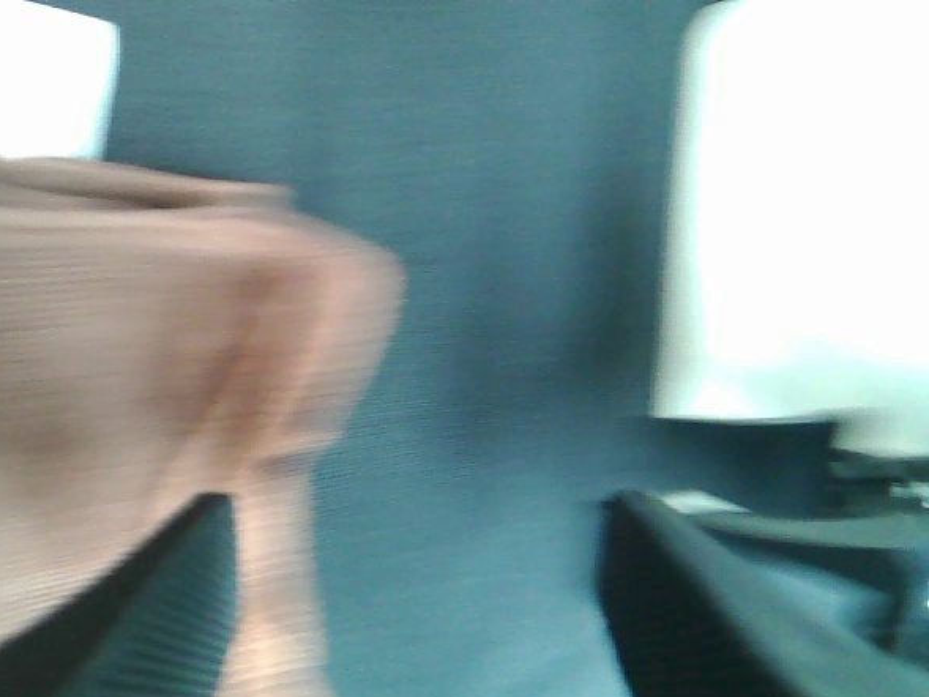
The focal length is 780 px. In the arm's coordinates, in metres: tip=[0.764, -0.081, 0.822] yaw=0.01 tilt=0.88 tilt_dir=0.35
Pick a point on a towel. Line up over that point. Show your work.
Towel: at (111, 396)
Going straight down, the gripper lands at: (124, 452)
Gap right in the picture ≈ -0.003 m
Gap up in the picture ≈ 0.013 m
Picture right, in the arm's axes = (cos(yaw), sin(yaw)) = (cos(0.01), sin(0.01)) = (1.000, 0.010)
Picture up, in the arm's axes = (-sin(yaw), cos(yaw)) = (-0.010, 1.000)
Move = gap right × picture right + gap up × picture up = -0.003 × (1.000, 0.010) + 0.013 × (-0.010, 1.000) = (-0.003, 0.013) m
Target = tip + move = (0.764, -0.081) + (-0.003, 0.013) = (0.761, -0.068) m
Distance to move = √((-0.003)² + 0.013²) = 0.013 m
Already lined up (within 0.02 m)? 0.013 < 0.02, so yes
